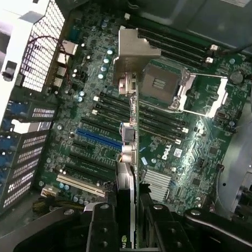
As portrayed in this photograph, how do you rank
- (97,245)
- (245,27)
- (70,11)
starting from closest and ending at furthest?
(97,245) < (245,27) < (70,11)

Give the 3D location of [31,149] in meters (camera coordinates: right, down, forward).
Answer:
(-0.132, 0.032, 0.292)

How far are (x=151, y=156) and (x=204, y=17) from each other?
0.218 m

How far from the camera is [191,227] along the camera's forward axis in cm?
9.8

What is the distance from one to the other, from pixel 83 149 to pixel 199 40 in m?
0.257

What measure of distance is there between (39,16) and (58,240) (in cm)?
20.7

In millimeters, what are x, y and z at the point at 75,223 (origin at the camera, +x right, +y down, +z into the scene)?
(-23, 45, 96)

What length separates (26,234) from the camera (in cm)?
8.0

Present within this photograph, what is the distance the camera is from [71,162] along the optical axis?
0.354 meters

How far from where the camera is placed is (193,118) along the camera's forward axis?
356 mm

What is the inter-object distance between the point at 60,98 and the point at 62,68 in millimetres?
48

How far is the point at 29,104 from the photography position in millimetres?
241

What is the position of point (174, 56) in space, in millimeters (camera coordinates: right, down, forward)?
(78, -112, 352)

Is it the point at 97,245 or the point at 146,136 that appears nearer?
the point at 97,245

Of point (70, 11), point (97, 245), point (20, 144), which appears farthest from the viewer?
point (70, 11)

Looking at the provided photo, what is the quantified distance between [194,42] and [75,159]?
0.270 meters

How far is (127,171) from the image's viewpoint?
0.146m

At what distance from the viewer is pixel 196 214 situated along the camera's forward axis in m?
0.102

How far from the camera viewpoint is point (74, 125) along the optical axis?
35.2 centimetres

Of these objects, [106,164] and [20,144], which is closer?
[20,144]

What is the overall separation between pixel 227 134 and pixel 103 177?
0.705 ft

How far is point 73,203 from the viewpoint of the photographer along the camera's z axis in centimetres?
34.8

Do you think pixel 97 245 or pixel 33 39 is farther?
pixel 33 39
